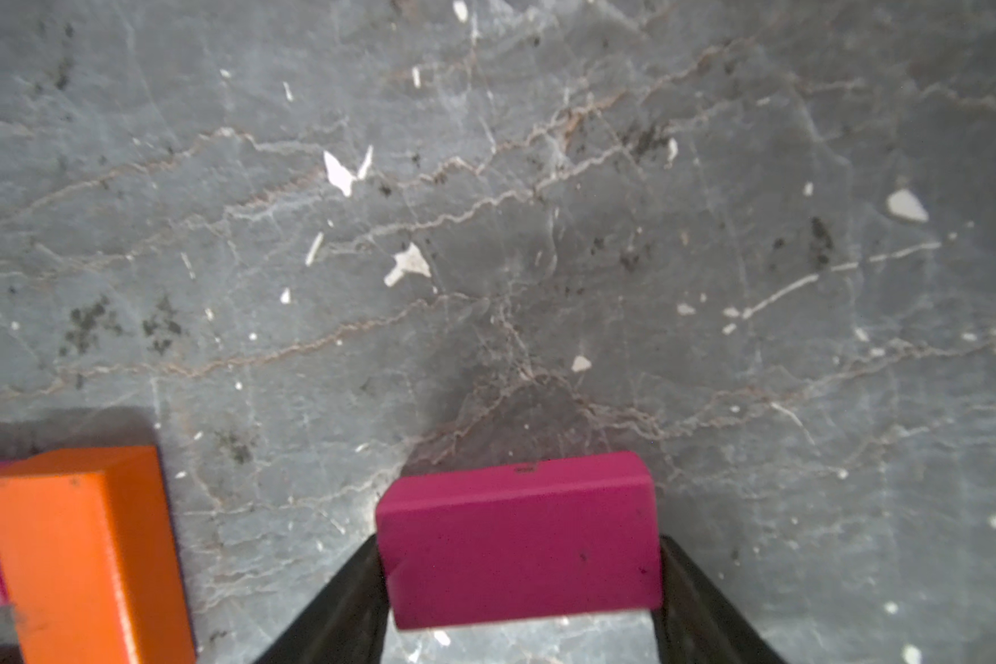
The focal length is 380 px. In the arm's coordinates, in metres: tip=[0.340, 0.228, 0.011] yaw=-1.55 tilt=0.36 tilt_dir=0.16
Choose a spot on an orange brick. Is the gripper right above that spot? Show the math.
Orange brick: pixel (88, 563)
Where the gripper would land: (527, 553)
Error right in the image ≈ -0.100 m
Error up in the image ≈ 0.002 m
Image right, in the arm's axes = (cos(yaw), sin(yaw)) = (cos(-1.55), sin(-1.55)) = (0.021, -1.000)
Image up, in the arm's axes = (-sin(yaw), cos(yaw)) = (1.000, 0.021)
Move = error right × image right + error up × image up = -0.100 × (0.021, -1.000) + 0.002 × (1.000, 0.021) = (0.000, 0.100) m
New position = tip + move = (0.340, 0.228) + (0.000, 0.100) = (0.340, 0.328) m
Distance to move = √(0.000² + 0.100²) = 0.100 m
Lined up (within 0.02 m)? 0.100 ≥ 0.02, so no
